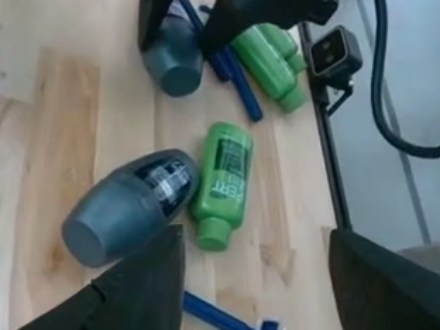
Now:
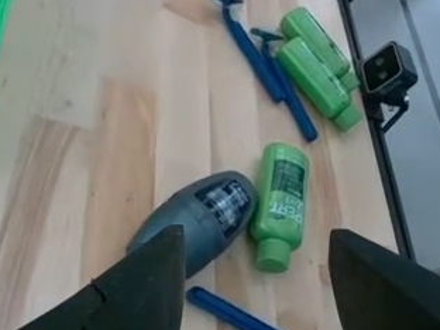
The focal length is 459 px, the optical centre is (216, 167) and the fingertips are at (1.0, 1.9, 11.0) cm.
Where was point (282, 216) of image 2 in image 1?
[224, 195]
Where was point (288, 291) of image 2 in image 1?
[228, 269]
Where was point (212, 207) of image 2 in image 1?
[153, 186]
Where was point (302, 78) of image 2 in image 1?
[250, 59]
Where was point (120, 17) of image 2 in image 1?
out of view
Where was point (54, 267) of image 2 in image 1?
out of view
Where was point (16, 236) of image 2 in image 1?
out of view
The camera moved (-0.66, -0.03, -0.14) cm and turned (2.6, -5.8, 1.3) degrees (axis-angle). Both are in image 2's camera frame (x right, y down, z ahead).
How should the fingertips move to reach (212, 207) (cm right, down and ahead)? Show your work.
Match in image 1: (153, 186)
Lens distortion: small
With the camera's turn undone = (153, 186) rotated by (-2.6, 5.8, -1.3) degrees = (200, 208)
Shift in x = 200 − 212 = -12 px
Pixels from centre = 200 − 216 = -16 px
Depth = (focal length × move right − pixels from centre × move ahead) / shift = (459 × (-0.66) − (-16) × (-0.14)) / (-12) = (-302.94 − 2.24) / (-12) = -305.18 / (-12) = 25.4 cm
Right of the camera = (x − centre x) × depth / focal length = (212 − 216) × 25.4 / 459 = -0.2 cm
Down from the camera = (y − centre y) × depth / focal length = (207 − 167) × 25.4 / 459 = 2.2 cm
From the fingertips = (right, down, depth) − fingertips = (-0.2, 2.2, 25.4) − (1.0, 1.9, 11.0) = (-1.2, 0.3, 14.4) cm
If I closed now, would that point be between the fingertips? no
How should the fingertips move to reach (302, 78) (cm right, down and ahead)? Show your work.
Match in image 1: (250, 59)
Lens distortion: small
With the camera's turn undone = (250, 59) rotated by (-2.6, 5.8, -1.3) degrees = (294, 78)
Shift in x = 294 − 302 = -8 px, too small to triangulate
Estimated depth ≈ 35.3 cm
Right of the camera = (x − centre x) × depth / focal length = (302 − 216) × 35.3 / 459 = 6.6 cm
Down from the camera = (y − centre y) × depth / focal length = (78 − 167) × 35.3 / 459 = -6.8 cm
From the fingertips = (right, down, depth) − fingertips = (6.6, -6.8, 35.3) − (1.0, 1.9, 11.0) = (5.6, -8.7, 24.3) cm
If I closed now, would that point be between the fingertips? no
